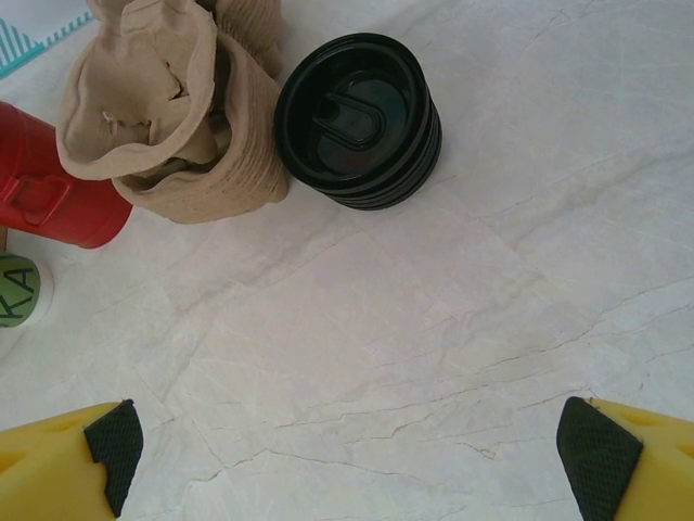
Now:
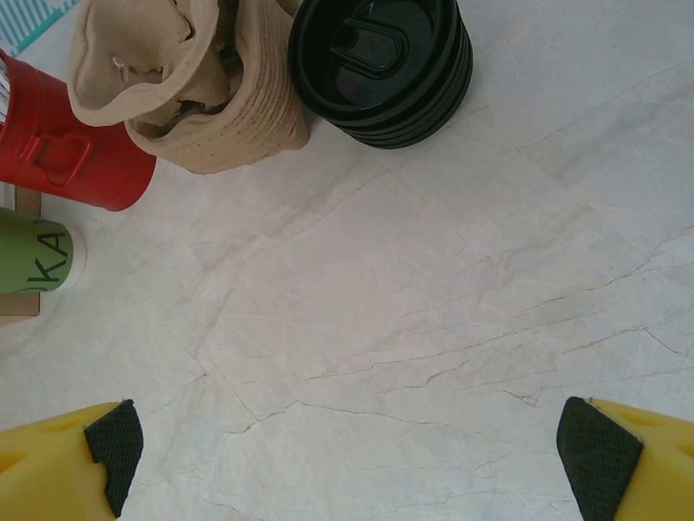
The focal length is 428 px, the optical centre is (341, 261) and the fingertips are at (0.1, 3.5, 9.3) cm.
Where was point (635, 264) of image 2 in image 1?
[581, 329]
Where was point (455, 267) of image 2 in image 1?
[422, 324]
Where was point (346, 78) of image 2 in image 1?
[326, 147]
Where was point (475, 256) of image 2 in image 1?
[440, 315]
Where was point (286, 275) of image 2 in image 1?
[260, 323]
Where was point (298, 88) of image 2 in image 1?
[281, 152]
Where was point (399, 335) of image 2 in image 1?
[368, 387]
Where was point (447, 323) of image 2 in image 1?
[413, 377]
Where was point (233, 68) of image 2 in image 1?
[219, 125]
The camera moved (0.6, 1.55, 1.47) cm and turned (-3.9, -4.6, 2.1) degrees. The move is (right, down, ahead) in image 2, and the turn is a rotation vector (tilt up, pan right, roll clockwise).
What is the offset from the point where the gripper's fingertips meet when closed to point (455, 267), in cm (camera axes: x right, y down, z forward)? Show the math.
In image 1: (422, 324)
Lens distortion: small
Corrected for the turn = (422, 324) rotated by (3.9, 4.6, -2.1) degrees = (459, 292)
Disparity in y = 292 − 267 = 25 px
Pixels from centre = 292 − 261 = 31 px
Depth = (focal length × move down − pixels from centre × move ahead) ÷ disparity = (428 × 1.55 − 31 × 1.47) ÷ 25 = (663.4 − 45.57) ÷ 25 = 617.83 ÷ 25 = 24.7 cm
Right of the camera = (x − centre x) × depth ÷ focal length = (455 − 341) × 24.7 ÷ 428 = 6.6 cm
Down from the camera = (y − centre y) × depth ÷ focal length = (267 − 261) × 24.7 ÷ 428 = 0.3 cm
Offset = (right, down, depth) − fingertips = (6.6, 0.3, 24.7) − (0.1, 3.5, 9.3) = (6.5, -3.2, 15.4) cm
Between the fingers? no
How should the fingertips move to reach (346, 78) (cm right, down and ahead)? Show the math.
In image 1: (326, 147)
Lens distortion: small
Corrected for the turn = (326, 147) rotated by (3.9, 4.6, -2.1) degrees = (356, 115)
Disparity in y = 115 − 78 = 37 px
Pixels from centre = 115 − 261 = -146 px
Depth = (focal length × move down − pixels from centre × move ahead) ÷ disparity = (428 × 1.55 − (-146) × 1.47) ÷ 37 = (663.4 − (-214.62)) ÷ 37 = 878.02 ÷ 37 = 23.7 cm
Right of the camera = (x − centre x) × depth ÷ focal length = (346 − 341) × 23.7 ÷ 428 = 0.3 cm
Down from the camera = (y − centre y) × depth ÷ focal length = (78 − 261) × 23.7 ÷ 428 = -10.1 cm
Offset = (right, down, depth) − fingertips = (0.3, -10.1, 23.7) − (0.1, 3.5, 9.3) = (0.2, -13.6, 14.4) cm
Between the fingers? no
